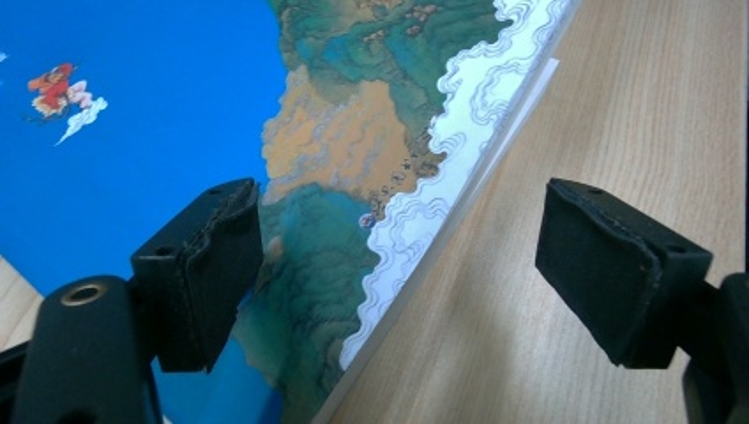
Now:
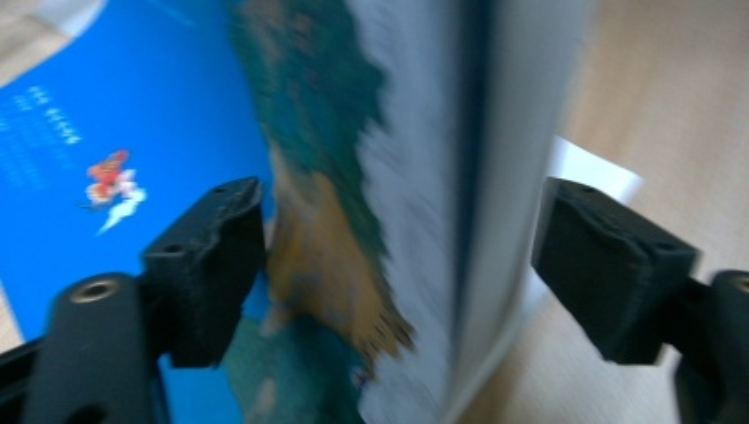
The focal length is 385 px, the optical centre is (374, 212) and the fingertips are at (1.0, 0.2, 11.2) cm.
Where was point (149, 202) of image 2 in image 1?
[111, 111]
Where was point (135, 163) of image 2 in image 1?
[85, 74]
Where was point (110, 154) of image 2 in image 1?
[52, 68]
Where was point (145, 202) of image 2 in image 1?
[106, 110]
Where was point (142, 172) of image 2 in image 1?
[96, 82]
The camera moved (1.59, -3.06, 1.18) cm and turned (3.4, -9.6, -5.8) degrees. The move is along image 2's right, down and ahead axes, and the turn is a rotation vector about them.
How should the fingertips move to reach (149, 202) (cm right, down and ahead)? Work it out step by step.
Same point in image 1: (111, 111)
Lens distortion: small
Corrected for the turn = (111, 111) rotated by (-3.4, 9.6, 5.8) degrees = (208, 123)
Parallax in y = 123 − 202 = -79 px
Pixels from centre = 123 − 212 = -89 px
Depth = (focal length × move down − pixels from centre × move ahead) / parallax = (385 × (-3.06) − (-89) × 1.18) / (-79) = (-1178.1 − (-105.02)) / (-79) = -1073.08 / (-79) = 13.6 cm
Right of the camera = (x − centre x) × depth / focal length = (149 − 374) × 13.6 / 385 = -7.9 cm
Down from the camera = (y − centre y) × depth / focal length = (202 − 212) × 13.6 / 385 = -0.4 cm
From the fingertips = (right, down, depth) − fingertips = (-7.9, -0.4, 13.6) − (1.0, 0.2, 11.2) = (-8.9, -0.6, 2.4) cm
Between the fingers? no
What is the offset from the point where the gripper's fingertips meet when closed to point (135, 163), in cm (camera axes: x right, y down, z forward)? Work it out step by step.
Same point in image 1: (85, 74)
Lens distortion: small
Corrected for the turn = (85, 74) rotated by (-3.4, 9.6, 5.8) degrees = (192, 89)
Parallax in y = 89 − 163 = -74 px
Pixels from centre = 89 − 212 = -123 px
Depth = (focal length × move down − pixels from centre × move ahead) / parallax = (385 × (-3.06) − (-123) × 1.18) / (-74) = (-1178.1 − (-145.14)) / (-74) = -1032.96 / (-74) = 14.0 cm
Right of the camera = (x − centre x) × depth / focal length = (135 − 374) × 14.0 / 385 = -8.7 cm
Down from the camera = (y − centre y) × depth / focal length = (163 − 212) × 14.0 / 385 = -1.8 cm
From the fingertips = (right, down, depth) − fingertips = (-8.7, -1.8, 14.0) − (1.0, 0.2, 11.2) = (-9.7, -2.0, 2.8) cm
Between the fingers? no
